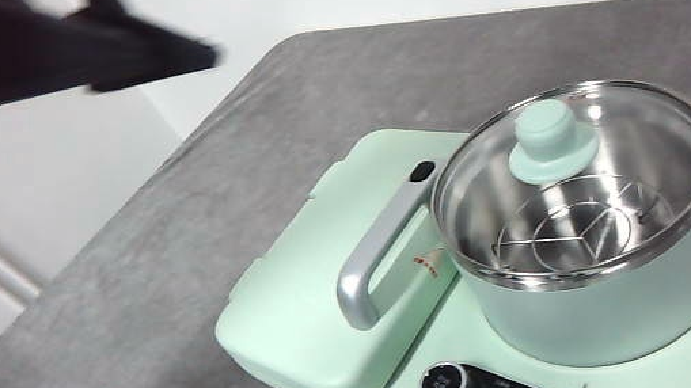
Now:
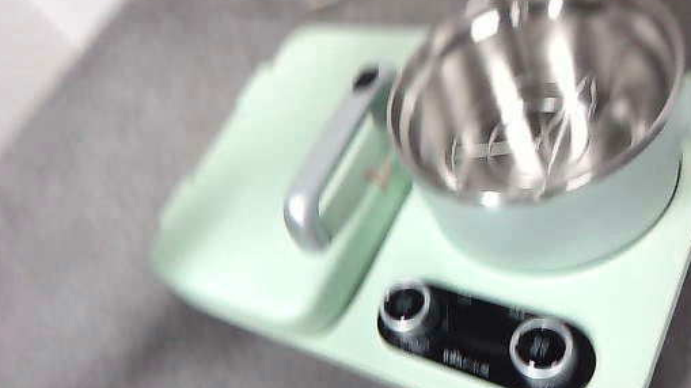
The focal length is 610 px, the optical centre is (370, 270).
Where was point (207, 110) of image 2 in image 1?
[285, 199]
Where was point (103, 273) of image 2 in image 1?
[176, 341]
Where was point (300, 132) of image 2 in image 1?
[361, 219]
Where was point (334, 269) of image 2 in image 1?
[378, 346]
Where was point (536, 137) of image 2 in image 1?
[581, 234]
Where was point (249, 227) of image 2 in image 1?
[305, 302]
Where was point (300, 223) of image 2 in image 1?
[351, 300]
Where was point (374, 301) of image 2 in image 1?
[414, 381]
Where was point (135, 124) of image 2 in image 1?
[221, 208]
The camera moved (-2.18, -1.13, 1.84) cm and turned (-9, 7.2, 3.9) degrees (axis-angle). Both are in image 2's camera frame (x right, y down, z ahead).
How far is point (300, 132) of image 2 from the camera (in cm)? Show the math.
Match in image 1: (361, 219)
Lens distortion: small
Without the rotation = (361, 219) rotated by (9, -7.2, -3.9) degrees = (275, 123)
Shift in x = 275 - 300 = -25 px
Pixels from centre = 275 - 370 = -95 px
Depth = (focal length * move right - pixels from centre * move ahead) / shift = (610 * (-2.18) - (-95) * 1.84) / (-25) = (-1329.8 - (-174.8)) / (-25) = -1155 / (-25) = 46.2 cm
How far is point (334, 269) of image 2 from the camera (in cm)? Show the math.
Match in image 1: (378, 346)
Lens distortion: small
Without the rotation = (378, 346) rotated by (9, -7.2, -3.9) degrees = (303, 252)
Shift in x = 303 - 334 = -31 px
Pixels from centre = 303 - 370 = -67 px
Depth = (focal length * move right - pixels from centre * move ahead) / shift = (610 * (-2.18) - (-67) * 1.84) / (-31) = (-1329.8 - (-123.28)) / (-31) = -1206.52 / (-31) = 38.9 cm
